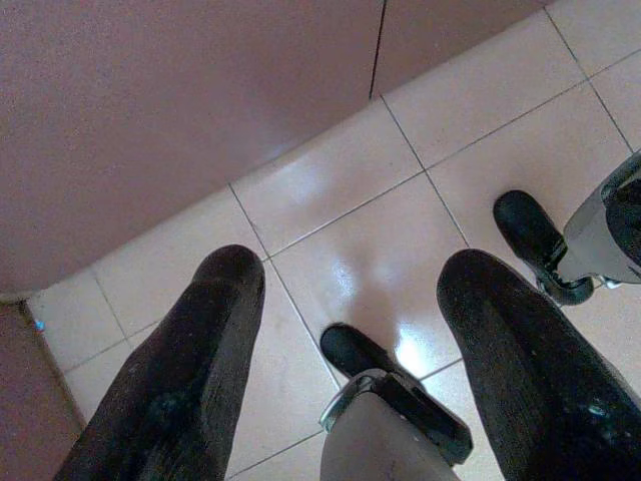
> Along the viewing direction, how far away is the spot at pixel (136,328) (centimeters)?
~68.8 centimeters
> I want the one farther from the camera, the spot at pixel (519,43) or the spot at pixel (183,355).
the spot at pixel (519,43)
> Tell me how far into the scene the spot at pixel (579,14) sits, measured from the camera. (in centimeters)
~63.8 centimeters
> How far off is the spot at pixel (437,171) from whoever took this picture (centimeters)?
~65.3 centimeters
> distance from camera to the spot at pixel (48,347) (centimeters)?
~69.0 centimeters
> Is the separation between the spot at pixel (290,303) and the camera under 130 centimeters? True or false?
true
